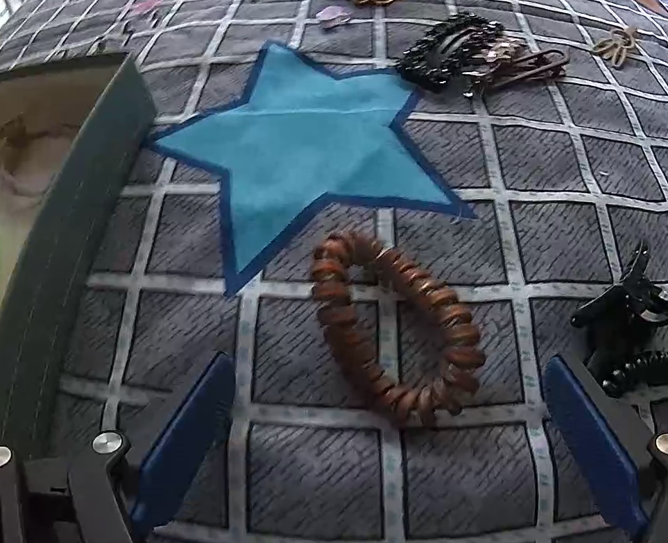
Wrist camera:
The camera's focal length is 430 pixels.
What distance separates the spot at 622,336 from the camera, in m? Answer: 0.116 m
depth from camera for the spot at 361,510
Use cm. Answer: 10.5 cm
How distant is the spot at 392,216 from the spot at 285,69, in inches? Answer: 3.8 in
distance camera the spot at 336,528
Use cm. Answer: 10.3 cm
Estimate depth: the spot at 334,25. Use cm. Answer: 20.0 cm
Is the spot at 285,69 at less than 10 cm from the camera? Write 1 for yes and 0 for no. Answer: 0
